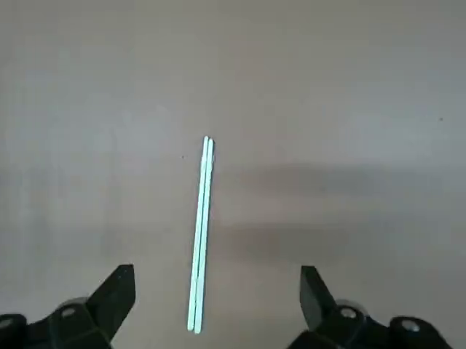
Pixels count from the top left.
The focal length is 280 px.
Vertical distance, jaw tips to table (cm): 16.6
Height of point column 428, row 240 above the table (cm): 0.0
